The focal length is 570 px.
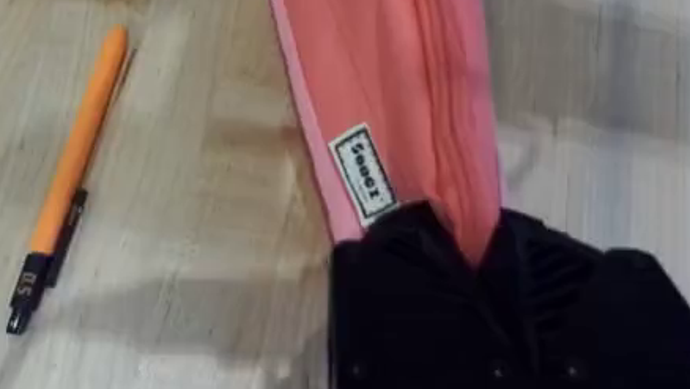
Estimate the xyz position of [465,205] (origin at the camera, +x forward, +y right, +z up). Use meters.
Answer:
(0.184, 0.038, -0.003)

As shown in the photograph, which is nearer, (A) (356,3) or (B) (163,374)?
(A) (356,3)

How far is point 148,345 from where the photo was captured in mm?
238

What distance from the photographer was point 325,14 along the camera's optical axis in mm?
219

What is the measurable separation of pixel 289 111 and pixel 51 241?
120 mm

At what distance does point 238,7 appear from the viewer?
28.6cm

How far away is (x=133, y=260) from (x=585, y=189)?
0.697 ft

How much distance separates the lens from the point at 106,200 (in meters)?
0.252

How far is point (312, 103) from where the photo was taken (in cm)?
22.7

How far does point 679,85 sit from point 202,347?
0.885ft

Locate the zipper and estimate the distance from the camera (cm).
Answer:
[424,73], 19.9 cm

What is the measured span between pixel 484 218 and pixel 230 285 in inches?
4.65

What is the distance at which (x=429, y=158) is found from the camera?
0.631ft

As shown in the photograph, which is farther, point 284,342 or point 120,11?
point 120,11

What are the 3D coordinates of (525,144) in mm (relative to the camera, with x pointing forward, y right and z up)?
(284, 88, 25)

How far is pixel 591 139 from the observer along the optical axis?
289 millimetres

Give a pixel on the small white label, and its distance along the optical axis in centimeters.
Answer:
[366, 175], 21.8 centimeters

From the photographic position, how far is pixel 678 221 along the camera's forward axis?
283 mm

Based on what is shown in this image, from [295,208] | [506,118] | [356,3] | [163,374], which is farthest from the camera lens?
[506,118]
